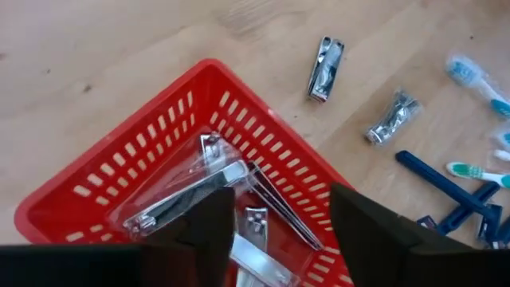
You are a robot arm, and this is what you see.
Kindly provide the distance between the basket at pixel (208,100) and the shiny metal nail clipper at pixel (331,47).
0.146 m

